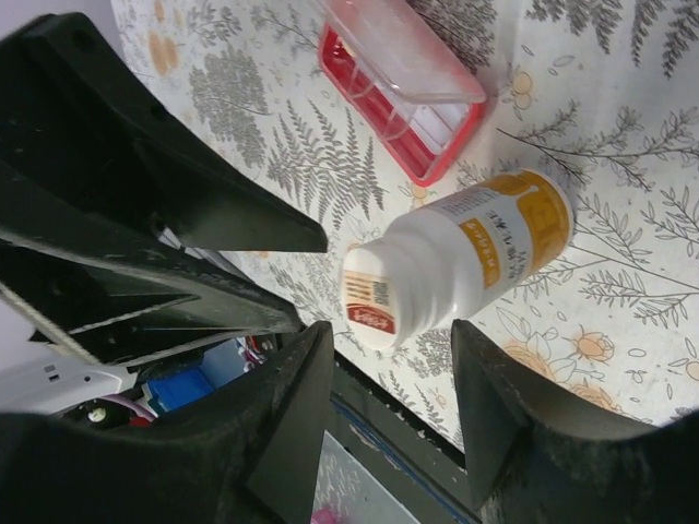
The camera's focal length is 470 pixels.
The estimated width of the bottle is 46 mm.
